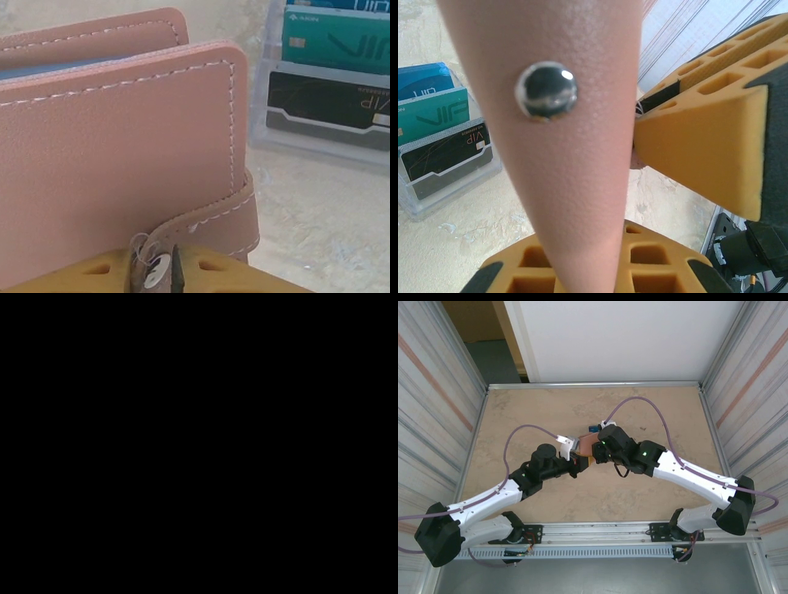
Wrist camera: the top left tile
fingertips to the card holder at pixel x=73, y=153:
0.03 metres
